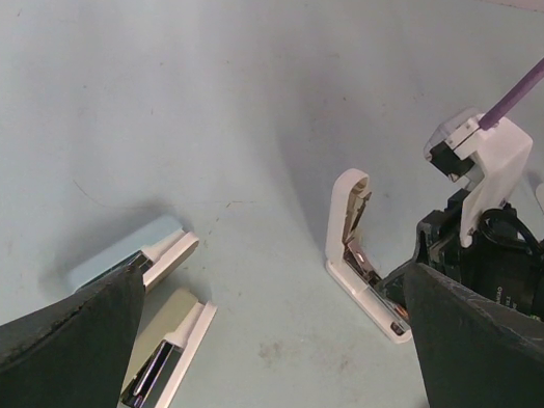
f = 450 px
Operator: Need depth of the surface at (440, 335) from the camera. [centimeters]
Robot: It's 11.4 centimeters away.
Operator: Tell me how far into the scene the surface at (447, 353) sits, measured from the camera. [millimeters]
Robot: Roughly 108 millimeters.
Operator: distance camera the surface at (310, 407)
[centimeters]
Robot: It's roughly 36.2 centimeters from the lens.
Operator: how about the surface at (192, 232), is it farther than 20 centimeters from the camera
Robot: yes
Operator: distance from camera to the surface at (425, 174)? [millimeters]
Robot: Estimated at 520 millimeters.
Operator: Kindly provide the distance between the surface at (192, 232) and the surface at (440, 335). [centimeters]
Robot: About 28.7 centimeters apart.
